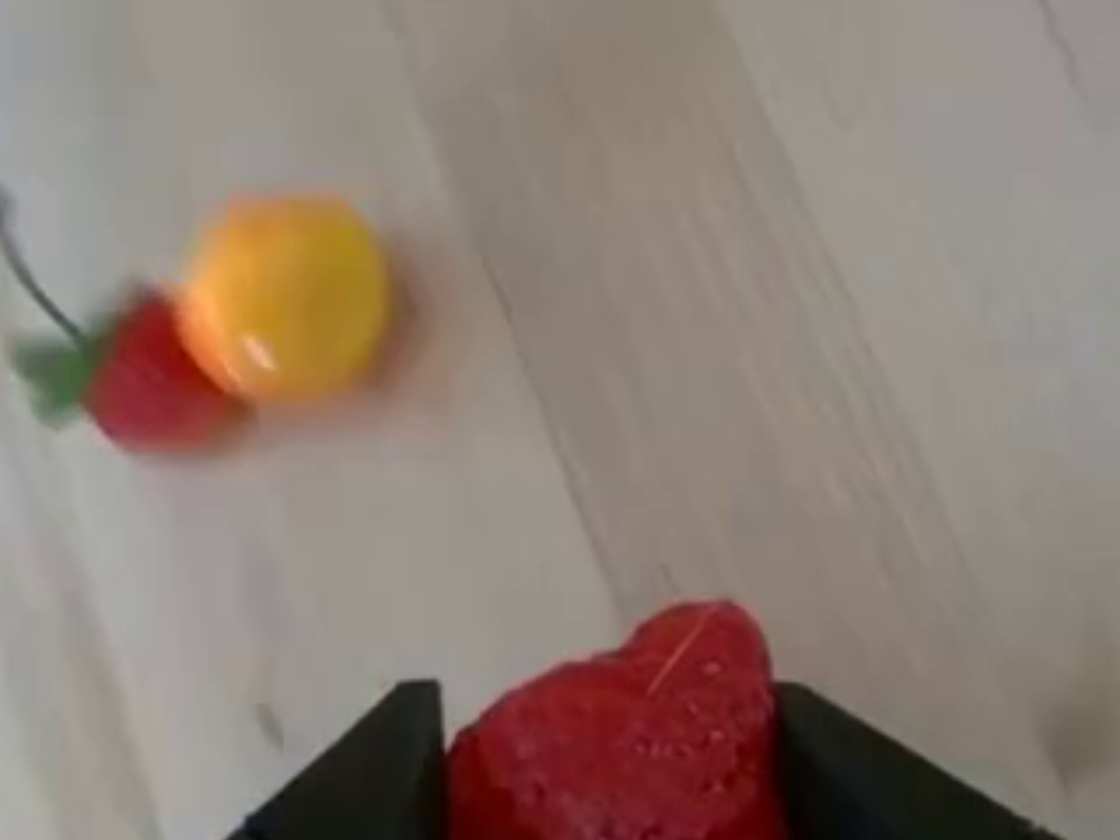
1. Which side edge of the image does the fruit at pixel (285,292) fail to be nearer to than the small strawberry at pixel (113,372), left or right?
left
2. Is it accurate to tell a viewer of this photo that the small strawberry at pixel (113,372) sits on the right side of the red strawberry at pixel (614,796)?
no
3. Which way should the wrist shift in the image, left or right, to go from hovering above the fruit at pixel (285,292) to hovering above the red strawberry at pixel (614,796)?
right
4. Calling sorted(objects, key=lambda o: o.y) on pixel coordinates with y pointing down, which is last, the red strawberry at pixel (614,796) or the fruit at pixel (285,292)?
the red strawberry
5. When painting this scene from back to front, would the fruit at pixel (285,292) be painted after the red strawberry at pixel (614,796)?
no
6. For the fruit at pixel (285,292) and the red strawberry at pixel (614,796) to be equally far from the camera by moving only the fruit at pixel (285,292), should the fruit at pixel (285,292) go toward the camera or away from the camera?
toward the camera
